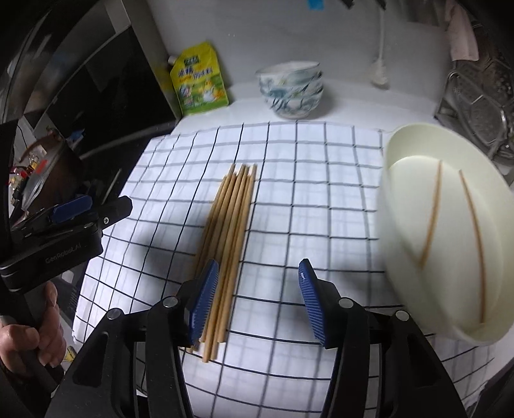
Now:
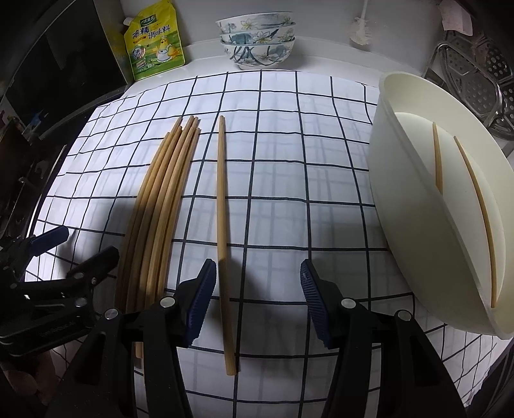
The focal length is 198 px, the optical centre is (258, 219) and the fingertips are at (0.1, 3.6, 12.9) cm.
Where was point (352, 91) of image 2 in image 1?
[370, 140]
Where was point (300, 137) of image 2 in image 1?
[326, 185]
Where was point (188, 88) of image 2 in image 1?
[236, 135]
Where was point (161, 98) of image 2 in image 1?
[214, 142]
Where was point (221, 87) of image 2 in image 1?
[264, 137]
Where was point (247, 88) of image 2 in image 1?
[285, 140]
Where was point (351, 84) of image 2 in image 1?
[369, 133]
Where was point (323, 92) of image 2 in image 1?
[346, 143]
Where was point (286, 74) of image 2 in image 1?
[316, 126]
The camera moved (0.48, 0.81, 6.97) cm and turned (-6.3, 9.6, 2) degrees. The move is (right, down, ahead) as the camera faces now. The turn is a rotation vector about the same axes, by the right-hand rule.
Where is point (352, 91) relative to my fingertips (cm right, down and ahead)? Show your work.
In image 1: (370, 140)
Lens distortion: too large to triangulate
Depth ≈ 19.9 cm
Right of the camera ≈ 12.5 cm
Down from the camera ≈ -16.8 cm
Offset = (right, down, depth) − fingertips = (12.5, -16.8, 19.9) − (0.1, 3.6, 12.9) = (12.4, -20.4, 7.0) cm
Would closing now pinch that exact spot? no
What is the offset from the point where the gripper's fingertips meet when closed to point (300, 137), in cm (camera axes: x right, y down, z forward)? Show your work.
In image 1: (326, 185)
Lens distortion: too large to triangulate
Depth ≈ 18.2 cm
Right of the camera ≈ 4.2 cm
Down from the camera ≈ -8.1 cm
Offset = (right, down, depth) − fingertips = (4.2, -8.1, 18.2) − (0.1, 3.6, 12.9) = (4.1, -11.7, 5.3) cm
Would closing now pinch that exact spot? no
